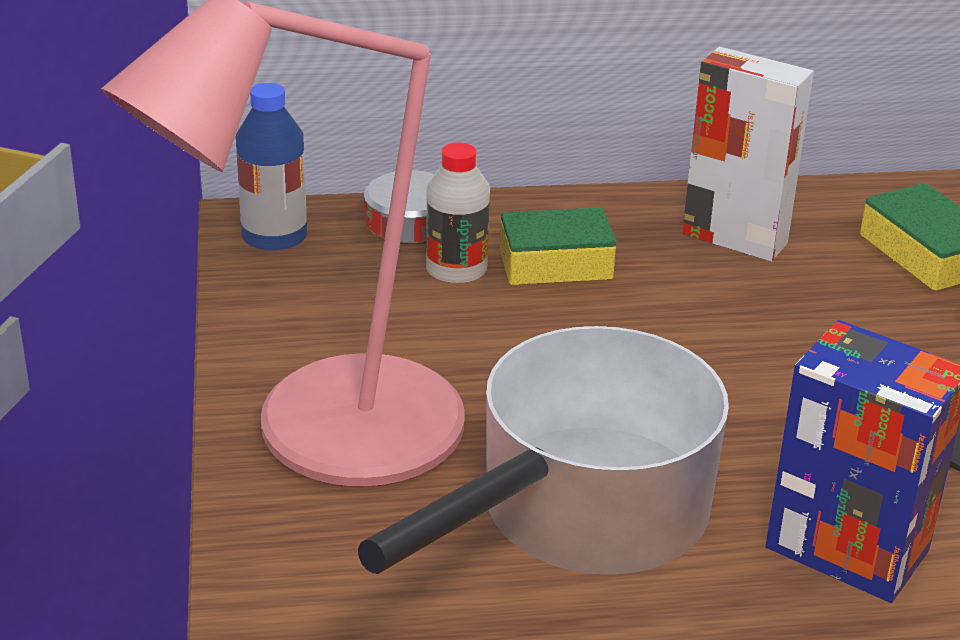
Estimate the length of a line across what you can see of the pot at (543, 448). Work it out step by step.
True size: about 17.3 cm
Edge pixels: (543, 561), (544, 333)
Apparent size = sqrt((544 - 543)^2 + (561 - 333)^2) = 228 px
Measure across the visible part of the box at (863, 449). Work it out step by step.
True size: about 17.3 cm
Edge pixels: (833, 577), (890, 338)
Apparent size = sqrt((890 - 833)^2 + (577 - 338)^2) = 246 px
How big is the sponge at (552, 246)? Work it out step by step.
True size: about 10.1 cm
Edge pixels: (500, 249), (615, 243)
Apparent size = sqrt((615 - 500)^2 + (249 - 243)^2) = 115 px
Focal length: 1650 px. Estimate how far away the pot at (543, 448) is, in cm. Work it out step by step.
Depth = focal length * true size / apparent size = 1650 * 17.3 / 228 = 125.2 cm
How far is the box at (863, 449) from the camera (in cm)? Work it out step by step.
Depth = focal length * true size / apparent size = 1650 * 17.3 / 246 = 116.0 cm
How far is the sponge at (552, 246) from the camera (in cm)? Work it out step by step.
Depth = focal length * true size / apparent size = 1650 * 10.1 / 115 = 144.9 cm
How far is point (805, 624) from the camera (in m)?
1.110
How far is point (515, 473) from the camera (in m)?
1.079
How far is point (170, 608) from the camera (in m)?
2.084
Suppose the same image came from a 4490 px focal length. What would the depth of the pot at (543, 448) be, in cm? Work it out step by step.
Depth = focal length * true size / apparent size = 4490 * 17.3 / 228 = 340.7 cm
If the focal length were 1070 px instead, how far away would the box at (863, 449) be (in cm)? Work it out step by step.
Depth = focal length * true size / apparent size = 1070 * 17.3 / 246 = 75.2 cm
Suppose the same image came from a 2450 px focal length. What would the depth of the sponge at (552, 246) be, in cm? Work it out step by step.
Depth = focal length * true size / apparent size = 2450 * 10.1 / 115 = 215.2 cm
